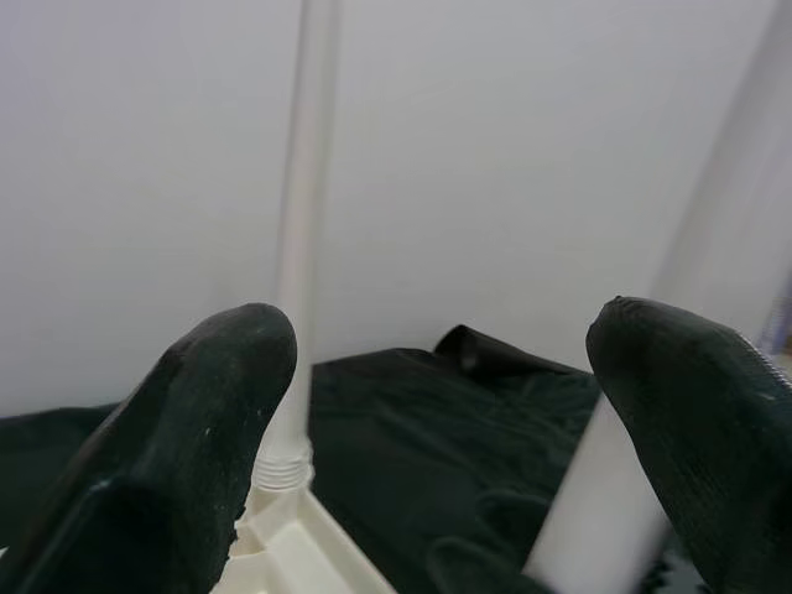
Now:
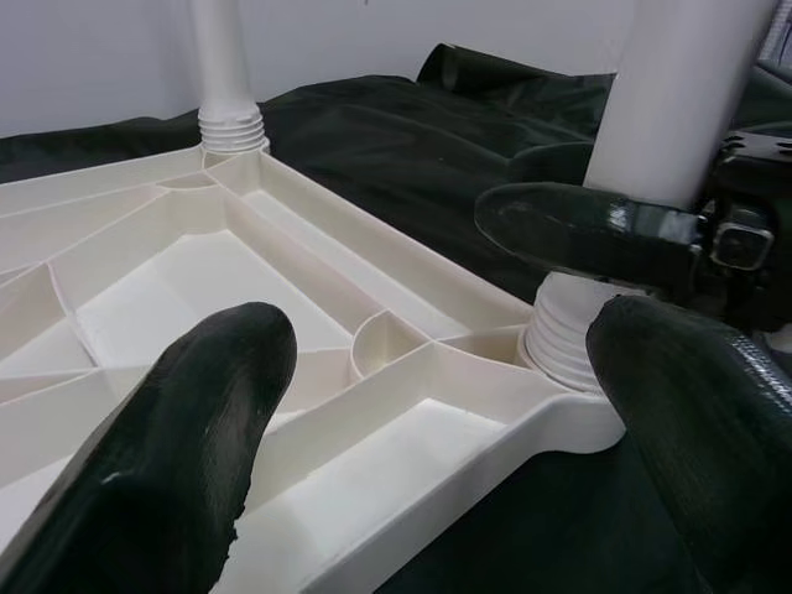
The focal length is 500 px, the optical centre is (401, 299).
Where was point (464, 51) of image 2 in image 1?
[484, 337]
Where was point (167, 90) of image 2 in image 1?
hidden
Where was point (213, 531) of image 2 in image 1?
on the gripper
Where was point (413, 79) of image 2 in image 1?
[432, 351]
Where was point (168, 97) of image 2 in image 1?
hidden
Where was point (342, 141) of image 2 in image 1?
[376, 456]
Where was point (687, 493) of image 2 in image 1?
on the gripper
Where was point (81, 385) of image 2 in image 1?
out of view
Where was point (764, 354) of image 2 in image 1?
on the gripper
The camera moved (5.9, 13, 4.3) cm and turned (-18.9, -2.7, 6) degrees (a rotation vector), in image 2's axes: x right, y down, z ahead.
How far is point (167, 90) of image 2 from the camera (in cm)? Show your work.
Same point in image 1: hidden, so can't triangulate
Depth ≈ 51.2 cm
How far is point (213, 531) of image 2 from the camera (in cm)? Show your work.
Same point in image 1: it moves with the camera, so can't triangulate
Depth ≈ 6.5 cm
